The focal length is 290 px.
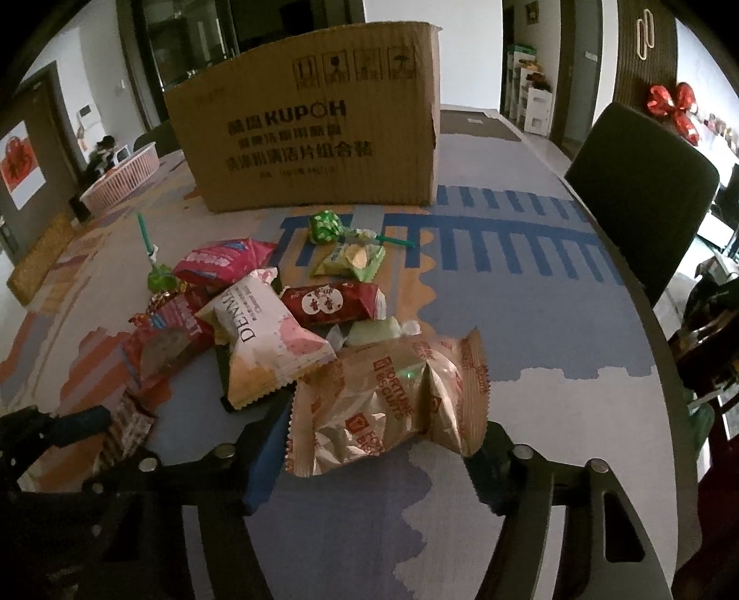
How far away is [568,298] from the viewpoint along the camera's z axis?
0.511 ft

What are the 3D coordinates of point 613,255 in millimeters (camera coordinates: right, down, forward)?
(207, -53, 176)

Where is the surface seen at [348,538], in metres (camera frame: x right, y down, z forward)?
(-0.010, 0.093, 0.093)

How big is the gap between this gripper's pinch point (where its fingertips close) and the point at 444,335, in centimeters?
5.0

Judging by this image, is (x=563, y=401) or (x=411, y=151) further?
(x=411, y=151)

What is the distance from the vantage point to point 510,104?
2652 millimetres

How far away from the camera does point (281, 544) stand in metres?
0.091

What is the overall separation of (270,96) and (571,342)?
25.9cm

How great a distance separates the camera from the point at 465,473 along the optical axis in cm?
10.6

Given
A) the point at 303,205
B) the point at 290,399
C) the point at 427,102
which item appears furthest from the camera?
the point at 303,205

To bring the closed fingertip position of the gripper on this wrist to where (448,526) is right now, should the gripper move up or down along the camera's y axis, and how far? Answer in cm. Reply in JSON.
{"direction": "down", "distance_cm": 5.1}

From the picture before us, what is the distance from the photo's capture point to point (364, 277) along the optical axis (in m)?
0.169

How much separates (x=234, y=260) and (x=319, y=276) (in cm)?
5.8

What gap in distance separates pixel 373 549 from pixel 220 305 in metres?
0.126

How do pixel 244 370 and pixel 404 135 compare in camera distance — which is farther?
pixel 404 135

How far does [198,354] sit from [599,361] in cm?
24.5

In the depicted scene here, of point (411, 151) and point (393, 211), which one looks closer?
point (411, 151)

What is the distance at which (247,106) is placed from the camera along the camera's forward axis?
0.517 ft

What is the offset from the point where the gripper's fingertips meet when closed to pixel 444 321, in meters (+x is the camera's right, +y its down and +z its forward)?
(0.038, -0.035, 0.026)

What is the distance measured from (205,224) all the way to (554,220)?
0.342 metres

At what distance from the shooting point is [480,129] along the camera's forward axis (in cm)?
36.7

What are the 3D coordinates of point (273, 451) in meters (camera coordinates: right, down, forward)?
(-0.033, 0.044, 0.082)

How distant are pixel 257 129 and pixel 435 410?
22.9 centimetres

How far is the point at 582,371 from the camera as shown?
126 millimetres

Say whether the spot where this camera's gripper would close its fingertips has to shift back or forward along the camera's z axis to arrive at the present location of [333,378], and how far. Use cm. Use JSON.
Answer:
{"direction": "back", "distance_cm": 2.1}

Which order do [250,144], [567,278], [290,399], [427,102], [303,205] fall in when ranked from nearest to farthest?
[290,399], [427,102], [567,278], [250,144], [303,205]

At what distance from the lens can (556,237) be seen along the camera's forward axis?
192mm
